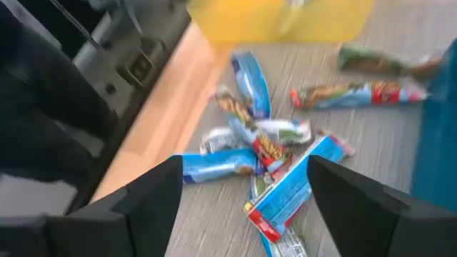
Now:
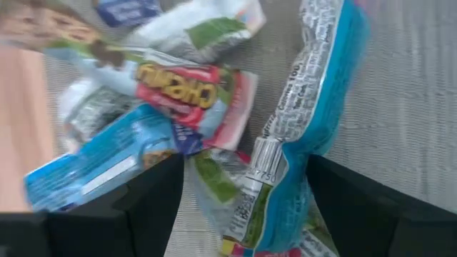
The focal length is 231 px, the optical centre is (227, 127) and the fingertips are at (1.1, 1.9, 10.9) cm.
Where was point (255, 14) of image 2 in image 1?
[308, 135]
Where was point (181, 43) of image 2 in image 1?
[274, 133]
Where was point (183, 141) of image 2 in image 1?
[258, 168]
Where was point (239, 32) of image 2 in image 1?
[298, 139]
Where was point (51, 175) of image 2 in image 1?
[190, 159]
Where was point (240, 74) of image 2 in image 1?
[292, 154]
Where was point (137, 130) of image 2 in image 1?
[242, 156]
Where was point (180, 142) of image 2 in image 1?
[257, 168]
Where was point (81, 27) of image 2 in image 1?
[246, 113]
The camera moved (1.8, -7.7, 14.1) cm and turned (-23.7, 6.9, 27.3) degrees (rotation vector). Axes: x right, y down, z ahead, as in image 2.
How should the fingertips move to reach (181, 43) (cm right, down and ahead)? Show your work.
In image 1: (274, 133)
Lens distortion: small
Corrected for the turn = (274, 133) rotated by (23.7, -6.9, -27.3) degrees = (223, 19)
Shift in x = 223 - 181 = 42 px
Pixels from centre = 223 - 227 = -4 px
Depth = (focal length * move right - pixels from centre * move ahead) / shift = (231 * 1.8 - (-4) * 14.1) / 42 = (415.8 - (-56.4)) / 42 = 472.2 / 42 = 11.2 cm
Right of the camera = (x - centre x) * depth / focal length = (181 - 227) * 11.2 / 231 = -2.2 cm
Down from the camera = (y - centre y) * depth / focal length = (43 - 127) * 11.2 / 231 = -4.1 cm
From the fingertips = (right, down, depth) - fingertips = (-2.2, -4.1, 11.2) - (1.1, 1.9, 10.9) = (-3.3, -6.0, 0.3) cm
Between the fingers? no
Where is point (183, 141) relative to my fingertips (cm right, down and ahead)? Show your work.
In image 1: (258, 168)
Lens distortion: small
Corrected for the turn = (258, 168) rotated by (23.7, -6.9, -27.3) degrees = (224, 62)
Shift in y = 62 - 141 = -79 px
Pixels from centre = 62 - 127 = -65 px
Depth = (focal length * move down - pixels from centre * move ahead) / shift = (231 * (-7.7) - (-65) * 14.1) / (-79) = (-1778.7 - (-916.5)) / (-79) = -862.2 / (-79) = 10.9 cm
Right of the camera = (x - centre x) * depth / focal length = (183 - 227) * 10.9 / 231 = -2.1 cm
Down from the camera = (y - centre y) * depth / focal length = (141 - 127) * 10.9 / 231 = 0.7 cm
From the fingertips = (right, down, depth) - fingertips = (-2.1, 0.7, 10.9) - (1.1, 1.9, 10.9) = (-3.2, -1.2, 0.0) cm
Between the fingers? maybe
